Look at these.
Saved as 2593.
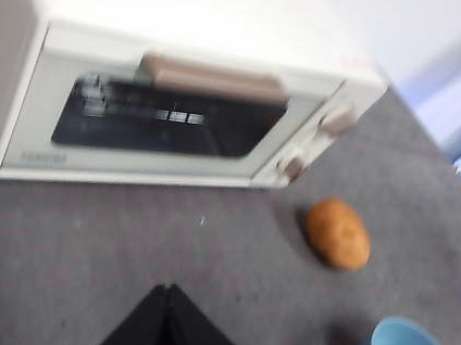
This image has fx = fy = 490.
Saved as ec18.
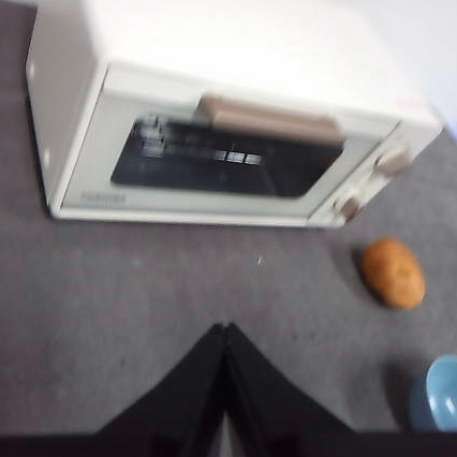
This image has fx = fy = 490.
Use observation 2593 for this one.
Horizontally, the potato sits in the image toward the right.
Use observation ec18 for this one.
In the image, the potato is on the right.
